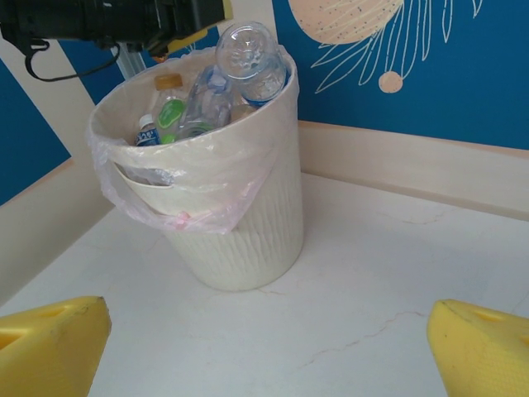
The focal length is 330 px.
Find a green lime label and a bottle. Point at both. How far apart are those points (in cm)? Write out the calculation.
Green lime label: pixel (173, 109), depth ≈ 40.2 cm
Bottle: pixel (249, 55), depth ≈ 36.2 cm
Offset in the image plane ≈ 10.7 cm
Depth offset = 40.2 − 36.2 = 4.0 cm
Straight-line distance = √(offset in the image plane² + depth offset²) = √(10.7² + 4.0²) = 11.4 cm
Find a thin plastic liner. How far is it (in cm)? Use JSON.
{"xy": [216, 171], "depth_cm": 33.3}
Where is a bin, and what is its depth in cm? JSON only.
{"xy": [230, 212], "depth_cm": 37.3}
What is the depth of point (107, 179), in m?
0.367
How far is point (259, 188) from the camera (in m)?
0.378
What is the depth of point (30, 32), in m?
0.275
